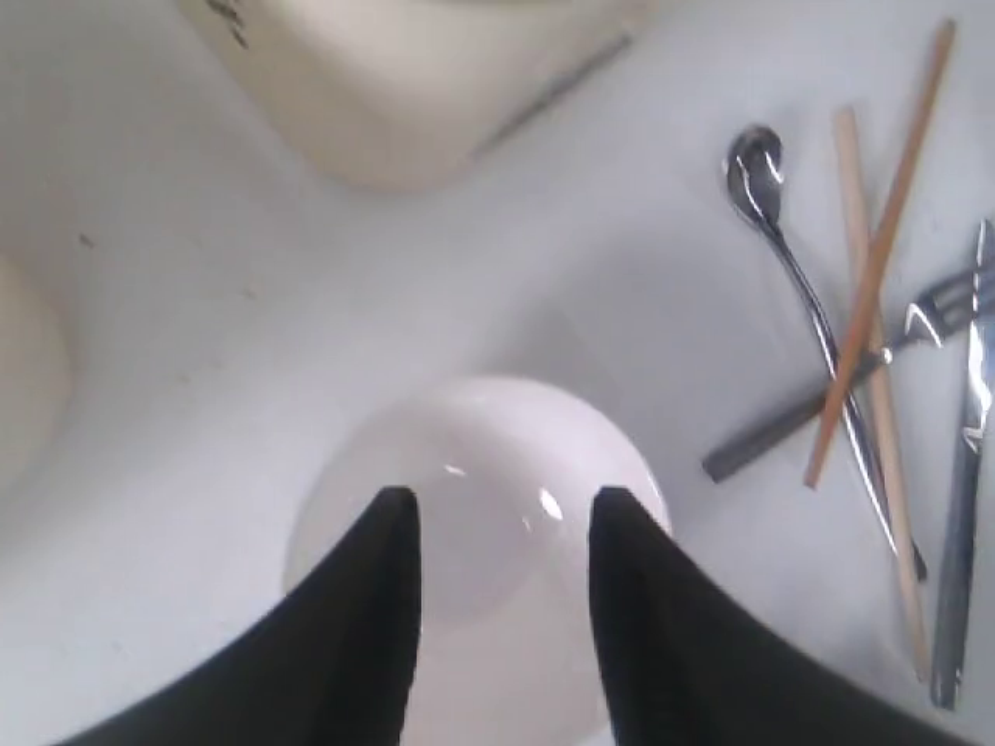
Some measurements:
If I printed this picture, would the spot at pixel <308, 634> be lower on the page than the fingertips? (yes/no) yes
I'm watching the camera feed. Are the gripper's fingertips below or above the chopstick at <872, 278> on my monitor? below
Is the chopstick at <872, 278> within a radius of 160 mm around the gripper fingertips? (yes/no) no
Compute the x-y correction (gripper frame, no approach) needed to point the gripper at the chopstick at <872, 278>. right by 160 mm, down by 20 mm
